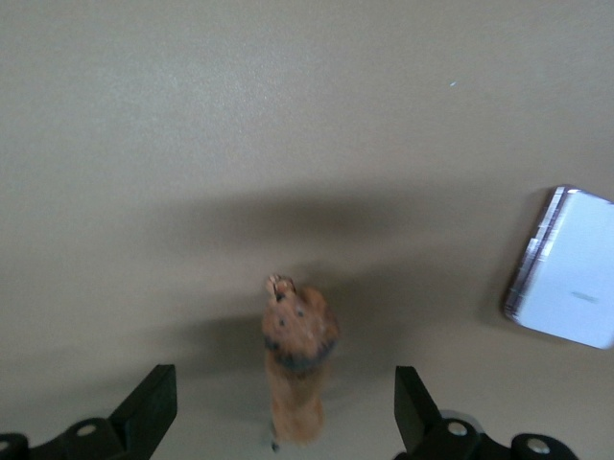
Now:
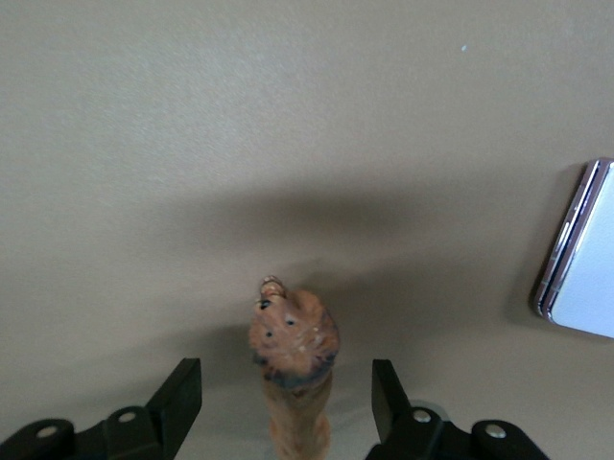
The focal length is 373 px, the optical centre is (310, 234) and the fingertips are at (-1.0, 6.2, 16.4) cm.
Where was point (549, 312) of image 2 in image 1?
[517, 316]
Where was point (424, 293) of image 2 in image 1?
[410, 293]
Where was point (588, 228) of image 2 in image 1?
[553, 244]
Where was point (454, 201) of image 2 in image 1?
[440, 214]
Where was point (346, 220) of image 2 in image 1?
[345, 227]
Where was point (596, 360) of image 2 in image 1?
[555, 359]
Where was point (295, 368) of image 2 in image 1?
[304, 352]
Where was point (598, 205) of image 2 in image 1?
[560, 225]
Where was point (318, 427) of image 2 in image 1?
[315, 407]
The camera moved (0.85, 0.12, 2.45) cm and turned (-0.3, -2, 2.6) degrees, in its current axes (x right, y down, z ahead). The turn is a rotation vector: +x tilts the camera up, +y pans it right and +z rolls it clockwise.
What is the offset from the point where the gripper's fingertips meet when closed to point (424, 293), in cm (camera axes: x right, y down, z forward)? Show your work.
Same point in image 1: (410, 293)
Lens distortion: small
Corrected for the turn = (410, 293) rotated by (0.3, 2, -2.6) degrees = (427, 287)
Parallax in y = 287 − 293 = -6 px, too small to triangulate
Depth by eye ≈ 19.8 cm
Right of the camera = (x − centre x) × depth / focal length = (424 − 310) × 19.8 / 373 = 6.1 cm
Down from the camera = (y − centre y) × depth / focal length = (293 − 234) × 19.8 / 373 = 3.1 cm
From the fingertips = (right, down, depth) − fingertips = (6.1, 3.1, 19.8) − (-1.0, 6.2, 16.4) = (7.1, -3.1, 3.4) cm
Between the fingers? no
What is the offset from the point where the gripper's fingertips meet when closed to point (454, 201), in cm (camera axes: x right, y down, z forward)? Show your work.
Same point in image 1: (440, 214)
Lens distortion: small
Corrected for the turn = (440, 214) rotated by (0.3, 2, -2.6) degrees = (454, 206)
Parallax in y = 206 − 201 = 5 px, too small to triangulate
Depth by eye ≈ 18.8 cm
Right of the camera = (x − centre x) × depth / focal length = (454 − 310) × 18.8 / 373 = 7.3 cm
Down from the camera = (y − centre y) × depth / focal length = (201 − 234) × 18.8 / 373 = -1.7 cm
From the fingertips = (right, down, depth) − fingertips = (7.3, -1.7, 18.8) − (-1.0, 6.2, 16.4) = (8.3, -7.9, 2.4) cm
Between the fingers? no
